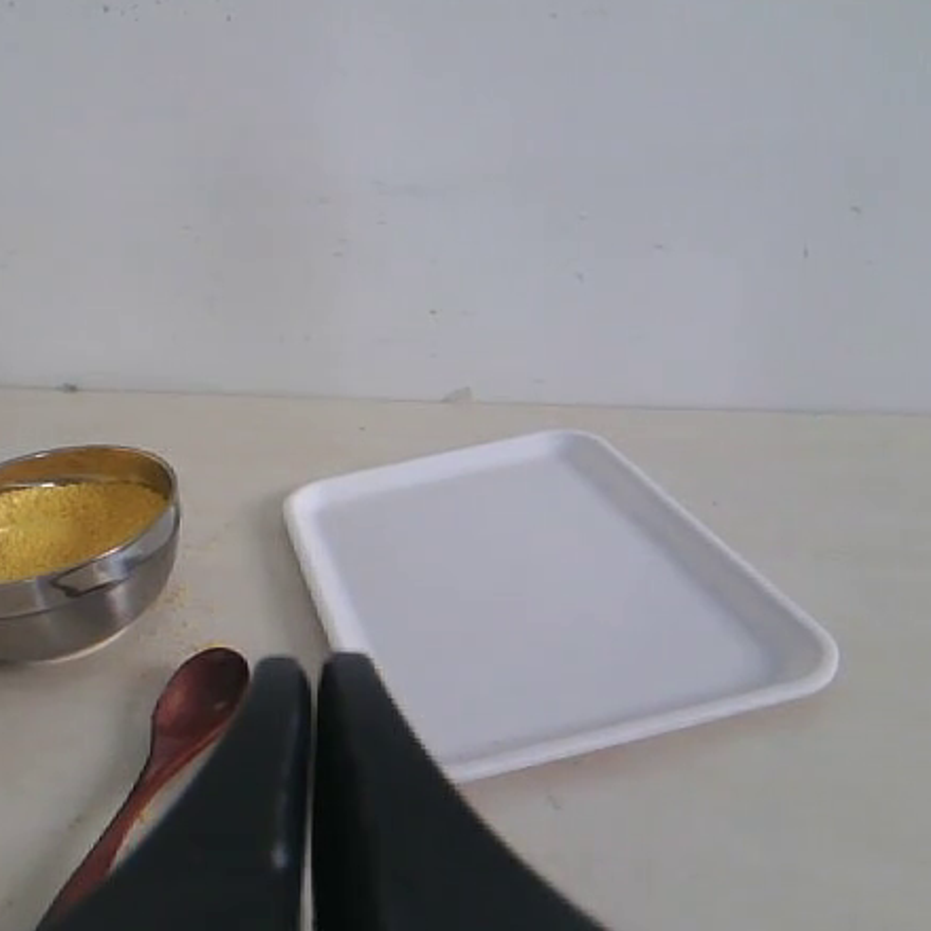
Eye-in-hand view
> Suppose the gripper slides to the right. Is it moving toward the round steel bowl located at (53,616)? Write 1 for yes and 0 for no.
0
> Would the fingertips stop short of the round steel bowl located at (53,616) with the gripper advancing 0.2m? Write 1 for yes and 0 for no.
1
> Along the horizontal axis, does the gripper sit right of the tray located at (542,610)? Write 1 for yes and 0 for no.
0
